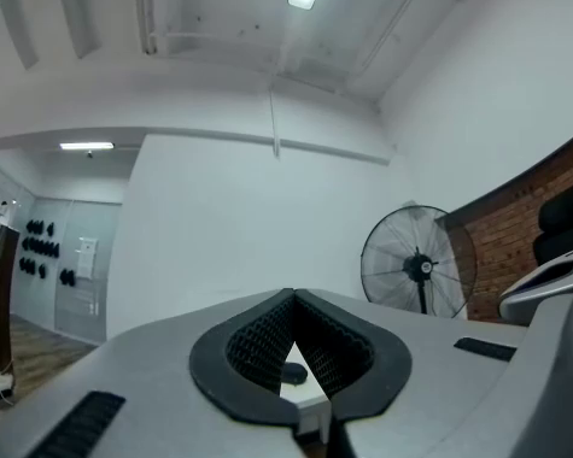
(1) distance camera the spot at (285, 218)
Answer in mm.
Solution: 1194 millimetres
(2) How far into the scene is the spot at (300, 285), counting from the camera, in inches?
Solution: 43.2 inches
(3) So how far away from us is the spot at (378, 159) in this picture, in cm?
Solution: 162.8 centimetres
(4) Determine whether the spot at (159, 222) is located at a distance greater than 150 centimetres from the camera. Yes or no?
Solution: no
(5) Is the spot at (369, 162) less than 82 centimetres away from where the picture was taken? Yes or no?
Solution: no
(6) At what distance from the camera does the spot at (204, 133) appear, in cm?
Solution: 115.8 centimetres
